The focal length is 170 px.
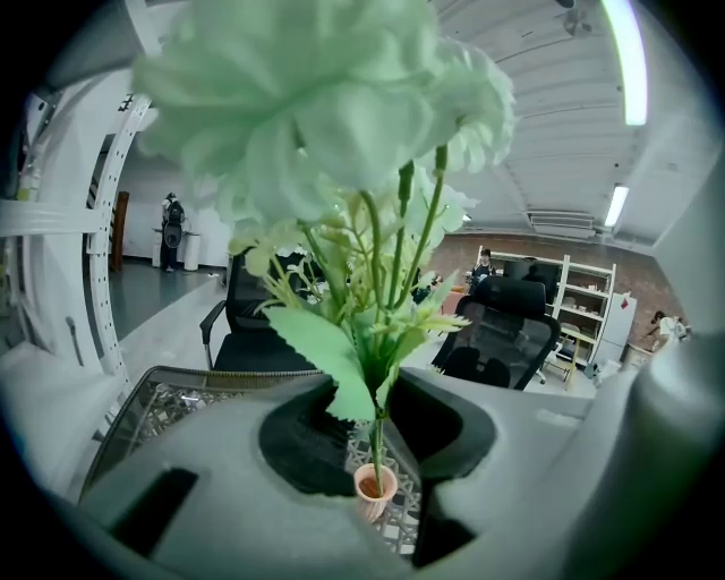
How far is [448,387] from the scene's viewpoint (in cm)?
6.6

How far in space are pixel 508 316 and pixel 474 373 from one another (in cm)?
30.8

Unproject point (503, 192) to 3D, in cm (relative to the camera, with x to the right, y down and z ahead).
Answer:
(251.3, -176.8, 240.7)

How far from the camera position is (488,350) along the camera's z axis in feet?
2.16

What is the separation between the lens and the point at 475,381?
63.0 cm

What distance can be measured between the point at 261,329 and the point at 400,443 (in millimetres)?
1017

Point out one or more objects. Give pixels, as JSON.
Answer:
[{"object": "vase", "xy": [370, 484]}]

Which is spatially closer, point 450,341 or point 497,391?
point 497,391

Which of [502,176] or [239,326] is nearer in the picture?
[239,326]

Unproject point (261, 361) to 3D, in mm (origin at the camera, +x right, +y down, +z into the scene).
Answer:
(-513, 361, 720)

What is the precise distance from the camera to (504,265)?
318.0cm

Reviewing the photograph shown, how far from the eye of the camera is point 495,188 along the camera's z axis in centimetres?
242.8

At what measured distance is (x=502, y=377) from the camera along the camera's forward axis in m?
0.56

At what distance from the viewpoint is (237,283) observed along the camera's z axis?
0.86 metres

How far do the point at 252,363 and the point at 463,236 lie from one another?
18.261 ft

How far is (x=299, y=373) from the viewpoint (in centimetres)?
45.5

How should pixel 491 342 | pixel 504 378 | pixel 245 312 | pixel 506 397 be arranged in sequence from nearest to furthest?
pixel 506 397 < pixel 504 378 < pixel 491 342 < pixel 245 312

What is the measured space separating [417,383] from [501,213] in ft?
15.37
